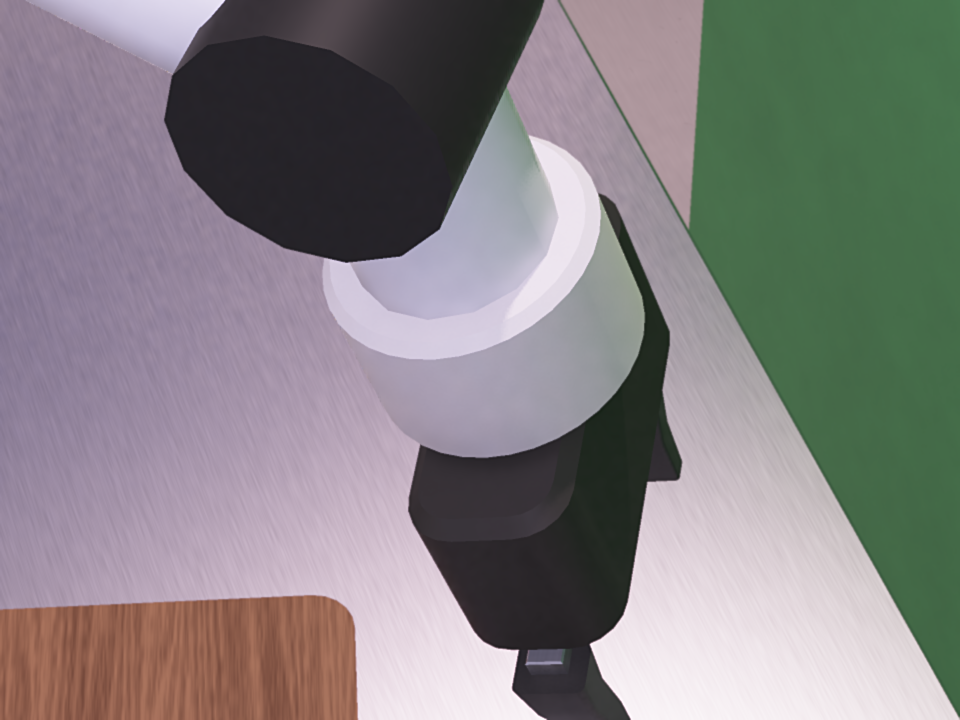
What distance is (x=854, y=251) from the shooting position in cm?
136.0

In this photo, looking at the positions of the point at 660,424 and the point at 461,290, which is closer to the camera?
the point at 461,290

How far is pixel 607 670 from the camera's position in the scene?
1012 millimetres

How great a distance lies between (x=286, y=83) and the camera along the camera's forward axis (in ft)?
2.240

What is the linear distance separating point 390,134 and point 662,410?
241 mm

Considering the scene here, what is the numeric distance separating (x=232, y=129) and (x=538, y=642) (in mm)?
183

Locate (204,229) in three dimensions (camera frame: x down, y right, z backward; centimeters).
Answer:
(-4.8, -10.1, -114.2)

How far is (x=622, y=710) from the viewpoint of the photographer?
2.803ft

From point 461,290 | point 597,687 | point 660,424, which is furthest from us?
point 660,424

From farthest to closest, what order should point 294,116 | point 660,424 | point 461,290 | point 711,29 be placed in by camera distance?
point 711,29, point 660,424, point 461,290, point 294,116

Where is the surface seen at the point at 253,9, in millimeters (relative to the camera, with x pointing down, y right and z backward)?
(-77, -50, -684)

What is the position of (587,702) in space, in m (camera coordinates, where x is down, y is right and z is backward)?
(0.090, 0.028, -0.821)

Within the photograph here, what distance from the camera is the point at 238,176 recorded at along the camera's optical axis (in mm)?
711

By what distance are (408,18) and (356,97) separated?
0.022 m

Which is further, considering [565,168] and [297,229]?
[565,168]

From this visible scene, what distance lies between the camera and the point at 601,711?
2.732ft

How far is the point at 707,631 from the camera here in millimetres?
1021

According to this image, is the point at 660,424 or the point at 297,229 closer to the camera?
the point at 297,229

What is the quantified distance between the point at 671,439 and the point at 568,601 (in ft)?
0.421

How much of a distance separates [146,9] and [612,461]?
18.5 centimetres

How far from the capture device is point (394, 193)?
0.698m

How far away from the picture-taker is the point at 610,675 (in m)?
1.010

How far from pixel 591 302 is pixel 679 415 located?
0.324 metres
